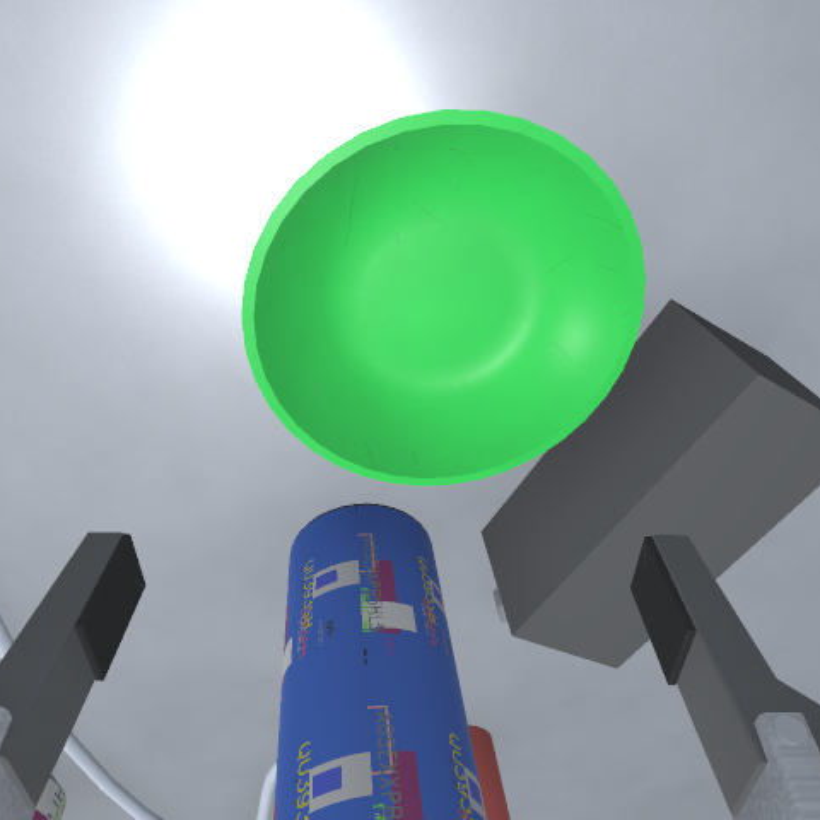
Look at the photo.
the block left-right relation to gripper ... Right
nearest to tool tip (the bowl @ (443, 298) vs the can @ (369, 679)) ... The can
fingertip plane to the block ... 3.6 cm
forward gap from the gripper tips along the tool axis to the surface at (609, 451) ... 5.7 cm
